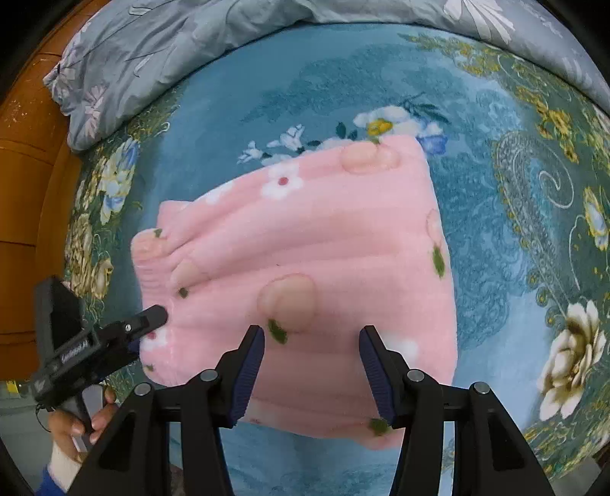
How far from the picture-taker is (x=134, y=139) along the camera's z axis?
0.350 metres

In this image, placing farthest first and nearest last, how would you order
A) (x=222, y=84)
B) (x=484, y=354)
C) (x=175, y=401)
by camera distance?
(x=222, y=84), (x=484, y=354), (x=175, y=401)

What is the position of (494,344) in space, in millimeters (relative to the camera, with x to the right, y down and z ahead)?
(180, 76, 165)

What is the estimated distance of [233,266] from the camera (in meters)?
0.157

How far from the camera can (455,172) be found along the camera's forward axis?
189 mm

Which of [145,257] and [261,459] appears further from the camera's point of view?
[261,459]

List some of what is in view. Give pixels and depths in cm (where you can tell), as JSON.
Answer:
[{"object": "pink fleece garment", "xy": [305, 275]}, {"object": "teal floral blanket", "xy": [236, 92], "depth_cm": 27.7}]

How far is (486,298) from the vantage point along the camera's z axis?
6.79 inches

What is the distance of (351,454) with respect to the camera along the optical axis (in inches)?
7.62

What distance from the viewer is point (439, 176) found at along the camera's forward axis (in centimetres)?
19.4

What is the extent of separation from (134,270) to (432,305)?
1.333 feet

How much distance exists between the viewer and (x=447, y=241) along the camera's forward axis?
7.44 inches

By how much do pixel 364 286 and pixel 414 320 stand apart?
3.4cm

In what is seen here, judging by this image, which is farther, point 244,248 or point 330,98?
point 330,98

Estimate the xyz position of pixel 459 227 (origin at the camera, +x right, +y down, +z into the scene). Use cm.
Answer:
(14.2, -3.5, 18.6)

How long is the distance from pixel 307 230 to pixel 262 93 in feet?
0.859

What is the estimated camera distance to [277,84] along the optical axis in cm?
25.7

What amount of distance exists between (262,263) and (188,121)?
0.328 metres
